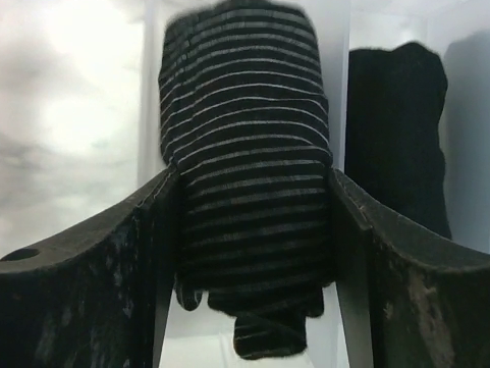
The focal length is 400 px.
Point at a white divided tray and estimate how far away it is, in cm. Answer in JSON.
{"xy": [58, 8], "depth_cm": 18.0}
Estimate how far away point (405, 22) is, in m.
0.22
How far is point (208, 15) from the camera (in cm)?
14.4
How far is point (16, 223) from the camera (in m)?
0.18
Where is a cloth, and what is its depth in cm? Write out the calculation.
Position in the image: (243, 107)
Opposite edges: (180, 181), (328, 169)
Span in the image = √((328 - 180)² + (181 - 169)²) = 148 px
True span ≈ 5.0 cm
Depth = focal length · true span / span in the image = 400 · 5.0 / 148 = 13.5 cm
